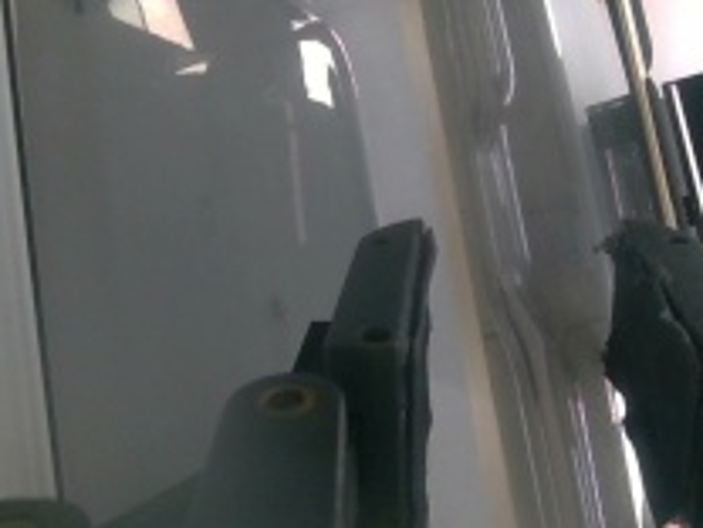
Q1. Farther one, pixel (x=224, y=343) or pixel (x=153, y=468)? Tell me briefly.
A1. It's pixel (x=224, y=343).

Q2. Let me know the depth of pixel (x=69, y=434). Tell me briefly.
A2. I'd say 15.4 cm.

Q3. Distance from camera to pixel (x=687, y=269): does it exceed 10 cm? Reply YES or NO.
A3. NO.

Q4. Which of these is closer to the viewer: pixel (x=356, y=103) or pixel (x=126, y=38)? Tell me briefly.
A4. That would be pixel (x=126, y=38).

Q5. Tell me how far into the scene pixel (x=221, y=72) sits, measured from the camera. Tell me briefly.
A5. Close to 22.7 cm.

